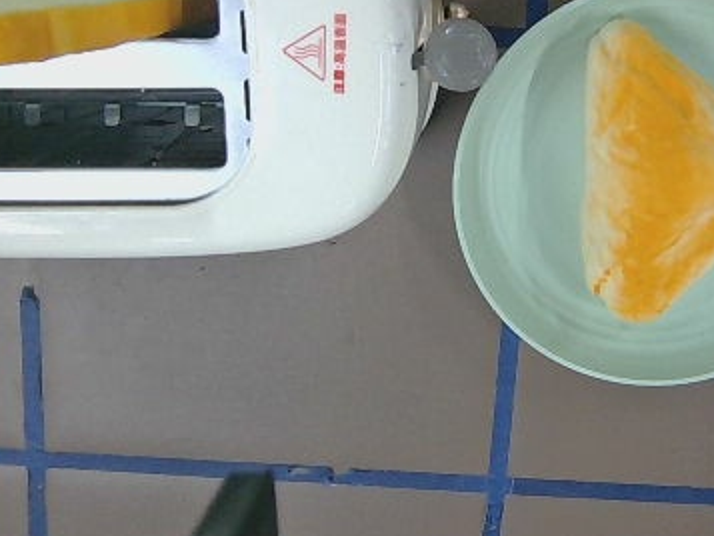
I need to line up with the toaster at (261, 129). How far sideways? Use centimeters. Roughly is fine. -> left by 8 centimetres
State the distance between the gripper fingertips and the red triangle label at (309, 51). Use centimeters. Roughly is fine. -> about 17 centimetres
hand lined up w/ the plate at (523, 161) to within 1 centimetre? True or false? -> false
